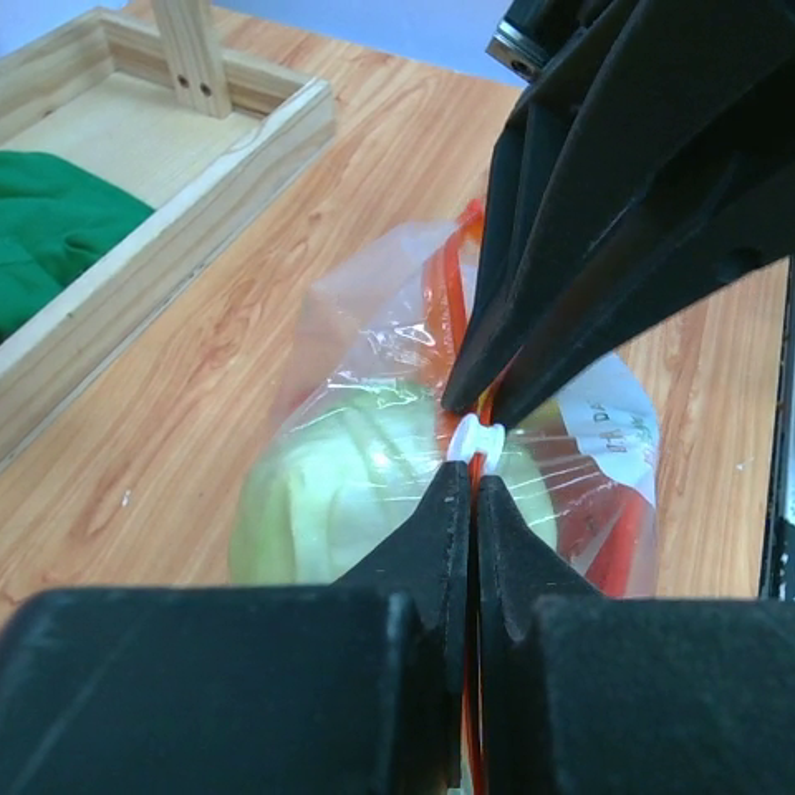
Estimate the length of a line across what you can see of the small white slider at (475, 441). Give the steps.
True size ≈ 1.2 cm
Edge pixels: (454, 433), (500, 452)
Size in the image = √((500 − 454)² + (452 − 433)²) = 50 px
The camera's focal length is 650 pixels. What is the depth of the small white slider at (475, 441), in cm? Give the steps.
Depth = focal length × true size ÷ size in the image = 650 × 1.2 ÷ 50 = 15.6 cm
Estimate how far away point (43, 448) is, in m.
0.37
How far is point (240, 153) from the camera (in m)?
0.46
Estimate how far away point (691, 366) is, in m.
0.45
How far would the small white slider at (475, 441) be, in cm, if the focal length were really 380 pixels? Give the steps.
Depth = focal length × true size ÷ size in the image = 380 × 1.2 ÷ 50 = 9.1 cm
